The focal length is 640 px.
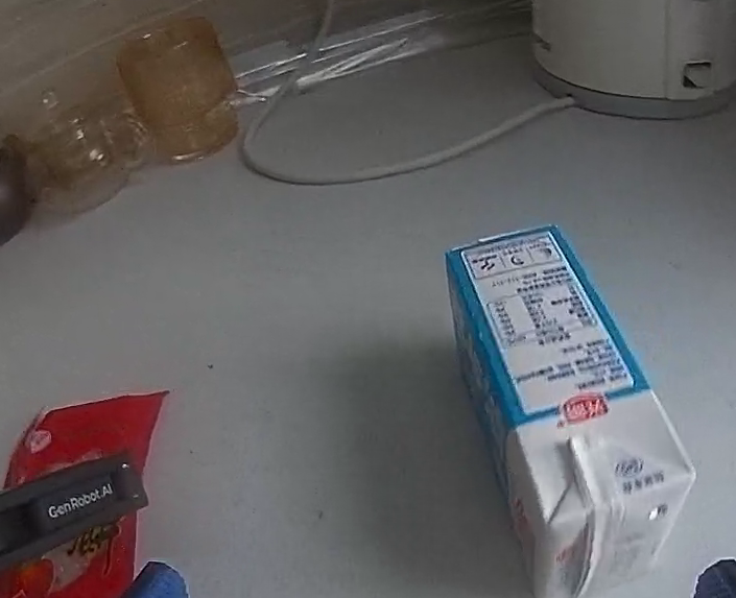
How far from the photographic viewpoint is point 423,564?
0.667 ft

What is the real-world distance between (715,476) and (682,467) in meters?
0.076

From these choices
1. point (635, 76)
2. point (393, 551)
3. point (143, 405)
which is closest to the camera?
point (393, 551)

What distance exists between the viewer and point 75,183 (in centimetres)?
42.6

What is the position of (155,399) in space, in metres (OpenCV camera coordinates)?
(-0.099, 0.044, 0.284)

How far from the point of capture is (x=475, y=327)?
0.189 m

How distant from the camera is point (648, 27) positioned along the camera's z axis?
32.6 centimetres

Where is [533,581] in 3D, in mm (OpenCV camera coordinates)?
(50, 87, 180)

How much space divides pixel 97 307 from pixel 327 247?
0.463ft

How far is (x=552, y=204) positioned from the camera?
0.323m

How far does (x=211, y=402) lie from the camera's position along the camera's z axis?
0.915 feet

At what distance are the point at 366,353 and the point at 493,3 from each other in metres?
0.357

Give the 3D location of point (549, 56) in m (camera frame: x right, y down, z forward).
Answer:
(0.114, -0.162, 0.390)

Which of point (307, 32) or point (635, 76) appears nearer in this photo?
point (635, 76)

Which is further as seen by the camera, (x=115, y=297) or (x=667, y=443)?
(x=115, y=297)

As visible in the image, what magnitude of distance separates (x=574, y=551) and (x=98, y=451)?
8.25 inches

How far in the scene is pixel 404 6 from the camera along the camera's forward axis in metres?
0.479

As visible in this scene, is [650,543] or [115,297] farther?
[115,297]

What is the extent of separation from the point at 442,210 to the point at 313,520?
180 millimetres

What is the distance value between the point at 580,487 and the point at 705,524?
0.267 feet

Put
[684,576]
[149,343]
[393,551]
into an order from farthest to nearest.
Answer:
[149,343]
[393,551]
[684,576]

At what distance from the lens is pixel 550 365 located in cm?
17.1

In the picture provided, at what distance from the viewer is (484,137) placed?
1.222ft
